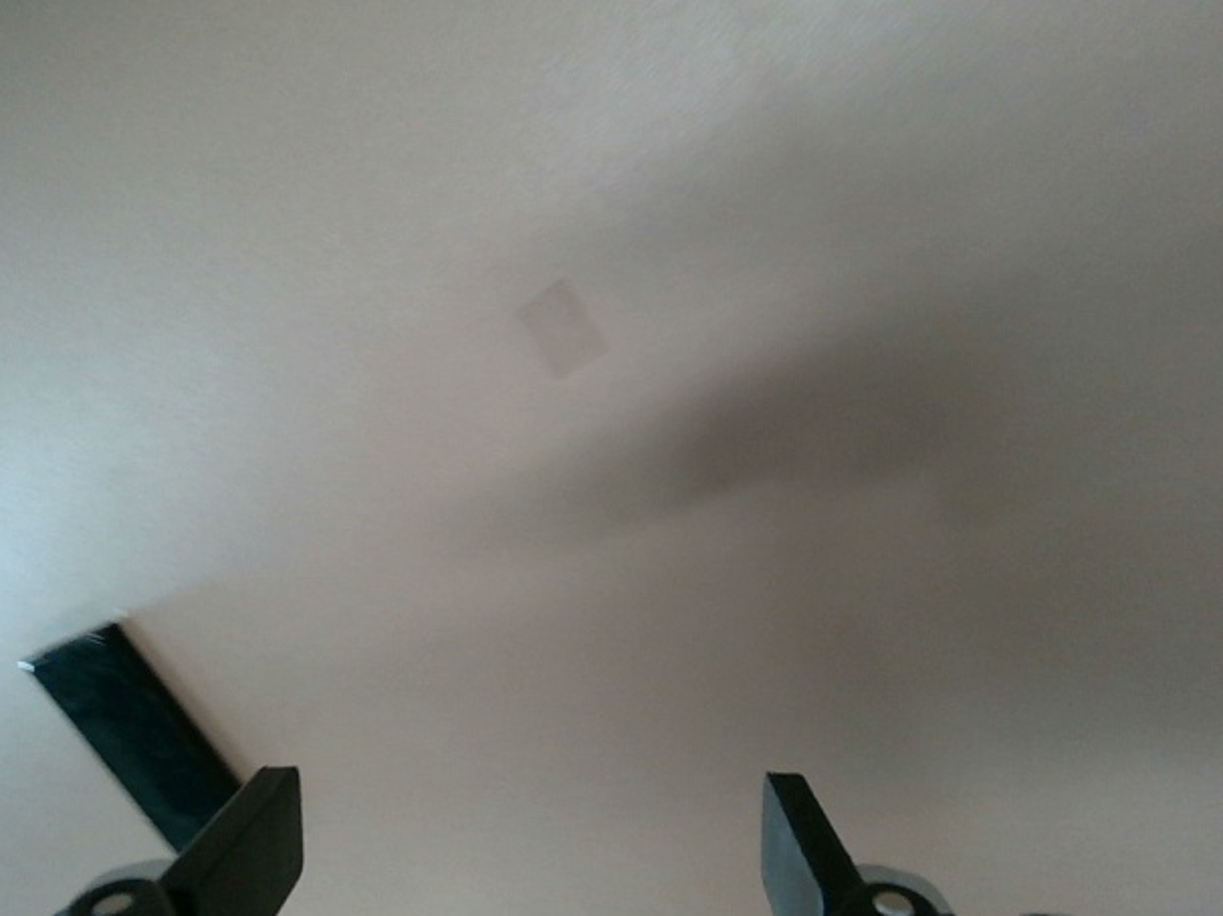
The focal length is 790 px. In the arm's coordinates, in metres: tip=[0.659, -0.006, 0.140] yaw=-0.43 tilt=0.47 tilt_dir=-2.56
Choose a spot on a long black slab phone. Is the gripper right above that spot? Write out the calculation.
Long black slab phone: at (136, 731)
Going straight down, the gripper lands at: (659, 477)
Gap right in the picture ~ -0.279 m
Gap up in the picture ~ -0.175 m
Picture right, in the arm's axes = (cos(yaw), sin(yaw)) = (cos(-0.43), sin(-0.43)) = (0.909, -0.417)
Picture up, in the arm's axes = (-sin(yaw), cos(yaw)) = (0.417, 0.909)
Move = gap right * picture right + gap up * picture up = -0.279 * (0.909, -0.417) + (-0.175) * (0.417, 0.909) = (-0.327, -0.043) m
New position = tip + move = (0.659, -0.006) + (-0.327, -0.043) = (0.332, -0.049) m
Length of the move = sqrt((-0.327)**2 + (-0.043)**2) = 0.330 m
Lined up (within 0.02 m)? 0.330 >= 0.02, so no
